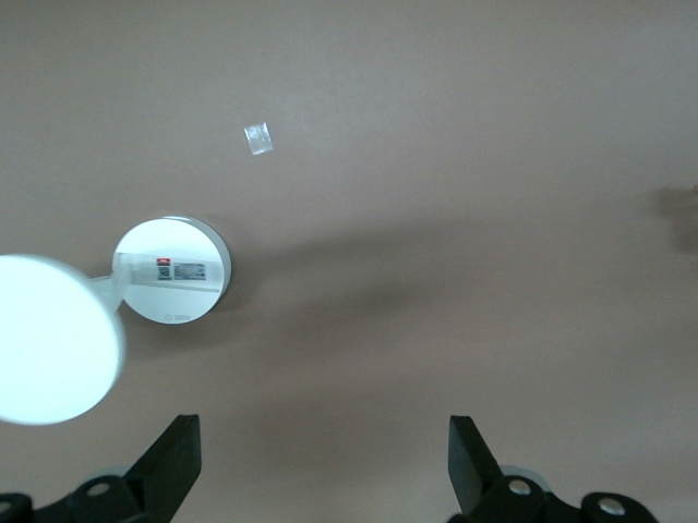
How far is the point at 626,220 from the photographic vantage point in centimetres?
51.7

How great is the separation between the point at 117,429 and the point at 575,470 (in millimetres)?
623

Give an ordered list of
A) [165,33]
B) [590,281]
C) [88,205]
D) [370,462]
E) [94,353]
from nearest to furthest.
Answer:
[94,353] < [165,33] < [88,205] < [590,281] < [370,462]

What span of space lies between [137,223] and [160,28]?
0.679ft

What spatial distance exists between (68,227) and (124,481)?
454 mm

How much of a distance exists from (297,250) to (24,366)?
281 mm

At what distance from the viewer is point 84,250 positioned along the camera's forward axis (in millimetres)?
477

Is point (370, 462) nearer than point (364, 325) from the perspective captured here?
No

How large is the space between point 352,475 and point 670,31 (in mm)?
660

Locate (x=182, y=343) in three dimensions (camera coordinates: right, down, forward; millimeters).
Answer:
(-206, 94, 512)

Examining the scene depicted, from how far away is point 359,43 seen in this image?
0.45 meters

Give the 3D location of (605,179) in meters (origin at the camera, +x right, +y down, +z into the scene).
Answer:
(0.304, -0.105, 0.503)

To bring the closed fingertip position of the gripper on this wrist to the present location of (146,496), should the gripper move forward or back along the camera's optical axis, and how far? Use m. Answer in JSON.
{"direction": "back", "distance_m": 0.051}

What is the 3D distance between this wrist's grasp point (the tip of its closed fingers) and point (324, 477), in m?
0.46

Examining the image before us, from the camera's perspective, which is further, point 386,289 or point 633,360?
point 633,360

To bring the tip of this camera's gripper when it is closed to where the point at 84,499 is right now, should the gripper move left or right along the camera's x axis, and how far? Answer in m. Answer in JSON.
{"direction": "left", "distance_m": 0.054}

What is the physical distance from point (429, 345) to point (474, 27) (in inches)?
14.59

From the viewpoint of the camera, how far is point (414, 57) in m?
0.46

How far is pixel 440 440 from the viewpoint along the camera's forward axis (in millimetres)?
568

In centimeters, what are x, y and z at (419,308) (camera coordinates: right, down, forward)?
(8.3, 5.3, 52.3)

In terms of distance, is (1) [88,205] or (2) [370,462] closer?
(1) [88,205]

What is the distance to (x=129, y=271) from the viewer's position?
455 millimetres

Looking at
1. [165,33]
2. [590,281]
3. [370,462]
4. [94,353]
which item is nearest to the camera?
[94,353]

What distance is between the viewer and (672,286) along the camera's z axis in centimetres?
54.1

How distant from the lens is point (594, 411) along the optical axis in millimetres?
575

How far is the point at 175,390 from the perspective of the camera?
0.53 m

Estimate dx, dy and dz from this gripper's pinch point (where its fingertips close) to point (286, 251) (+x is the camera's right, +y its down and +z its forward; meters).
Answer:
(-0.067, -0.080, 0.331)
